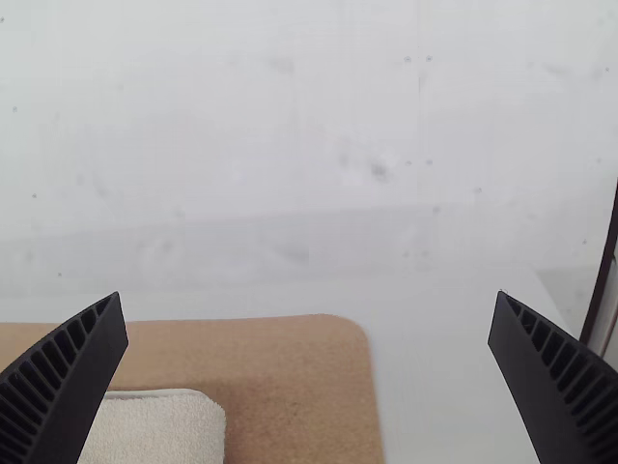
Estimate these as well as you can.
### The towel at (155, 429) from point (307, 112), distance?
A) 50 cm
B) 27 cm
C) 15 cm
A

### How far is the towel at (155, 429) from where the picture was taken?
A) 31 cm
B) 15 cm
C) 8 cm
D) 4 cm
A

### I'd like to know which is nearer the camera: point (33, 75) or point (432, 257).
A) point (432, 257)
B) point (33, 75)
B

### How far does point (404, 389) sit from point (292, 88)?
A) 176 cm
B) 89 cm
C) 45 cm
C

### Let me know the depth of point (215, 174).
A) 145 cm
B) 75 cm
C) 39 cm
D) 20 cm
B

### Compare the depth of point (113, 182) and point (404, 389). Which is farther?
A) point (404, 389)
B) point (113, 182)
B

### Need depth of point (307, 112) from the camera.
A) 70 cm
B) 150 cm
A

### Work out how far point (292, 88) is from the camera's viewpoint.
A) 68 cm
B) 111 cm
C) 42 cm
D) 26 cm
A

